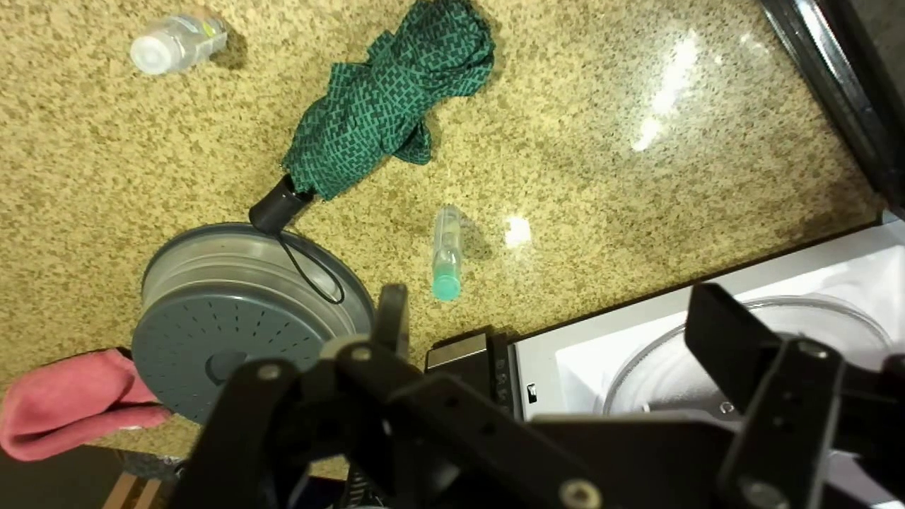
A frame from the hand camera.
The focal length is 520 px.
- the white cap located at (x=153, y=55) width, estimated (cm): 3.0
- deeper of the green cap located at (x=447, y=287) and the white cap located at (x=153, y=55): green cap
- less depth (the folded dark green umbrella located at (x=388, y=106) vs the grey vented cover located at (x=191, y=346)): folded dark green umbrella
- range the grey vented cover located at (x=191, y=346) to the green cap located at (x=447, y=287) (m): 0.275
